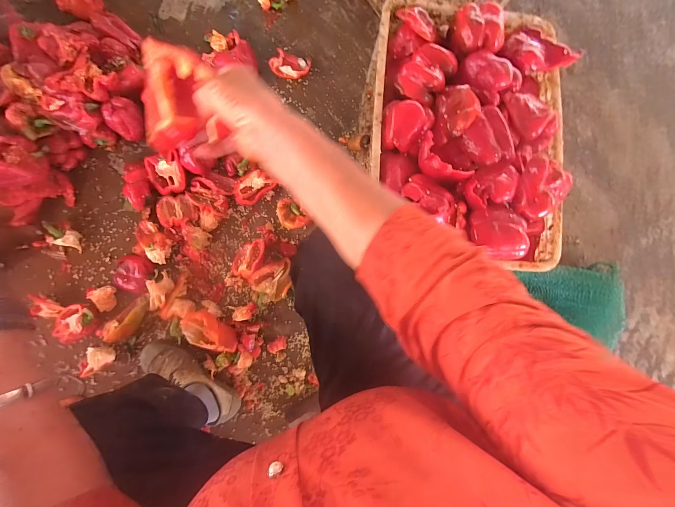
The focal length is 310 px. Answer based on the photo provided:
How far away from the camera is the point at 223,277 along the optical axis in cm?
77.5

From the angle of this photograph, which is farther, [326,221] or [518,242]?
[518,242]

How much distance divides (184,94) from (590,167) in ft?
3.723

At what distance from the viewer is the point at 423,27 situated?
573 millimetres

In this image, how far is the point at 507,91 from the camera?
0.559 metres

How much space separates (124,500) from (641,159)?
1462mm

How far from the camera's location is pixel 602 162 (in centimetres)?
95.3

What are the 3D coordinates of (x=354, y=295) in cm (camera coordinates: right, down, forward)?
(1.8, 4.4, 32.0)

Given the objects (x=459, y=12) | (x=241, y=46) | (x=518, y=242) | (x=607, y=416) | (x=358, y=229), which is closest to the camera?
(x=607, y=416)

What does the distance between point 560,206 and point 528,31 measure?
0.366m

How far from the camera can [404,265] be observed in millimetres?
252

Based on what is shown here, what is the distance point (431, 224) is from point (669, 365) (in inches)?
46.15

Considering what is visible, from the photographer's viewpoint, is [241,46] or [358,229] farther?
[241,46]

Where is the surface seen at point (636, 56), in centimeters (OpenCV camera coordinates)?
(98.4, -64.9, 100.5)

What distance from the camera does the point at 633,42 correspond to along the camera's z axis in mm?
1006

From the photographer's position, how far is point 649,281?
92.8 cm

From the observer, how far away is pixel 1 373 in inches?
9.60

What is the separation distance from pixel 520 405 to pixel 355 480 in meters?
0.112

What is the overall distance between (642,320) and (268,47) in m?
1.354

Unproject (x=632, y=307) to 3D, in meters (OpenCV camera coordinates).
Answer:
(0.885, 0.162, 0.916)

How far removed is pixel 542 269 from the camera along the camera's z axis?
1.811ft

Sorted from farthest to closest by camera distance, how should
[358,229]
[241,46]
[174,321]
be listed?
[241,46] → [174,321] → [358,229]

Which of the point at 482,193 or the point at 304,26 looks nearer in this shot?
the point at 482,193
